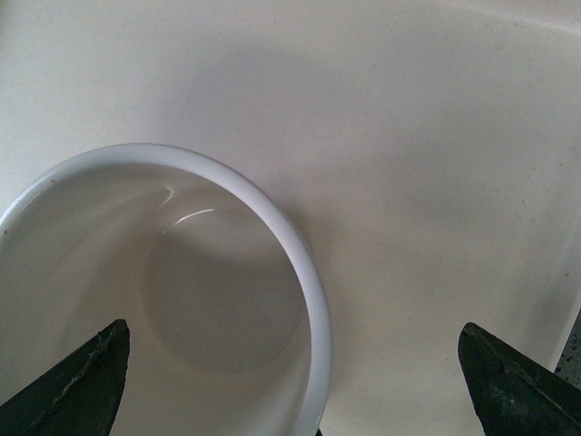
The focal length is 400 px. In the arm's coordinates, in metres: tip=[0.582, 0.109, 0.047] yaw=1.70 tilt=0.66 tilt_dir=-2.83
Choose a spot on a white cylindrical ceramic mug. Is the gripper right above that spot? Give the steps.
White cylindrical ceramic mug: pixel (154, 236)
Going straight down, the gripper lands at: (302, 317)
Offset right in the picture ≈ -0.067 m
Offset up in the picture ≈ 0.036 m
Picture right, in the arm's axes = (cos(yaw), sin(yaw)) = (cos(1.70), sin(1.70)) = (-0.129, 0.992)
Picture up, in the arm's axes = (-sin(yaw), cos(yaw)) = (-0.992, -0.129)
Move = offset right · picture right + offset up · picture up = -0.067 · (-0.129, 0.992) + 0.036 · (-0.992, -0.129) = (-0.027, -0.071) m
Goal = tip + move = (0.582, 0.109) + (-0.027, -0.071) = (0.555, 0.038) m
Distance to move = √((-0.027)² + (-0.071)²) = 0.076 m
Lined up (within 0.02 m)? 0.076 ≥ 0.02, so no
